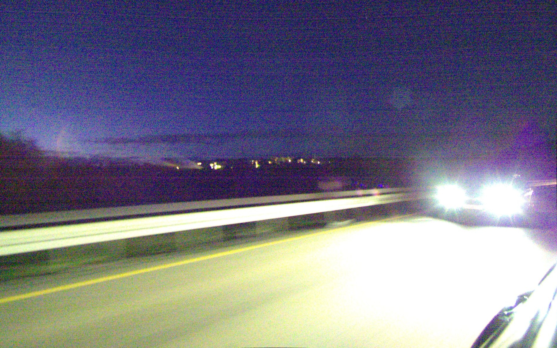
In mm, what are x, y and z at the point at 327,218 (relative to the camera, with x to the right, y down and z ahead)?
(1860, 1602, 10102)

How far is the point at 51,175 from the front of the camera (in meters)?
10.7

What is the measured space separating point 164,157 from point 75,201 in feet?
213

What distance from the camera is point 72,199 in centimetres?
997

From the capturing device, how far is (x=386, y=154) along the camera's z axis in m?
44.5

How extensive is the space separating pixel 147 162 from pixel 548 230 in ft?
236

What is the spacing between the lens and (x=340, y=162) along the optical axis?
43.8 meters

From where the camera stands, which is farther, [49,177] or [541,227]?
[49,177]

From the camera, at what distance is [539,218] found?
365 inches

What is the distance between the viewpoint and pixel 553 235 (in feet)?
22.0

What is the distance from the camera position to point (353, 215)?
34.4 ft

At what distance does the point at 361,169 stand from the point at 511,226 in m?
37.1

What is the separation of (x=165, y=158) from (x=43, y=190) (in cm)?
6473

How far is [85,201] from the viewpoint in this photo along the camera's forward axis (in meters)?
10.3

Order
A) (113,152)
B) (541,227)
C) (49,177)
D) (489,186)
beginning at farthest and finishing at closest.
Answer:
(113,152) → (49,177) → (489,186) → (541,227)

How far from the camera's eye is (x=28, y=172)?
10.3m

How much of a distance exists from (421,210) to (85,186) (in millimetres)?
12805

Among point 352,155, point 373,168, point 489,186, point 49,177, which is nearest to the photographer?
point 489,186

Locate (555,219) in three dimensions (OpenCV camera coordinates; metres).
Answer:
(8.71, 1.47, 8.95)

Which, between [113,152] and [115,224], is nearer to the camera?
[115,224]

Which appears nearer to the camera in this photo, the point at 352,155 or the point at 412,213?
the point at 412,213

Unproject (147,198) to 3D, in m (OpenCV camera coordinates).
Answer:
(-5.11, 1.06, 11.53)

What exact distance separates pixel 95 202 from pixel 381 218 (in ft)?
32.8
